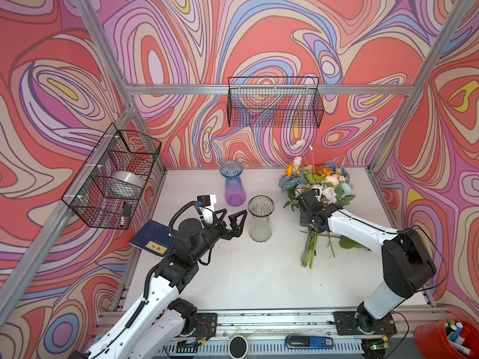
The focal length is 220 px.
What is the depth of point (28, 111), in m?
0.536
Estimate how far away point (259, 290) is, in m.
0.825
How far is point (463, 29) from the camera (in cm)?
73.6
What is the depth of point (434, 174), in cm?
83.5
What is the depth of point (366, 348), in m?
0.718
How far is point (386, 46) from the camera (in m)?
0.835
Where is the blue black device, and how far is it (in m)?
(295, 342), 0.665 m
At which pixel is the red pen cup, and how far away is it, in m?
(453, 338), 0.665 m
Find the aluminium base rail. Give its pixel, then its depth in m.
(267, 332), 0.735 m
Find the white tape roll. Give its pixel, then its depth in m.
(127, 184), 0.712 m
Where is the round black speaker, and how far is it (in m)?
(238, 345), 0.663 m
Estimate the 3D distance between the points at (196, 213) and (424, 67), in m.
1.027
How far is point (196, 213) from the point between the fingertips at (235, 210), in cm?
15.0
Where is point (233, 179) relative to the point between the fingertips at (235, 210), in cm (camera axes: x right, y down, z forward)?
-2.8, -11.0, 20.7
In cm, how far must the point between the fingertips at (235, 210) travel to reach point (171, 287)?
29.8
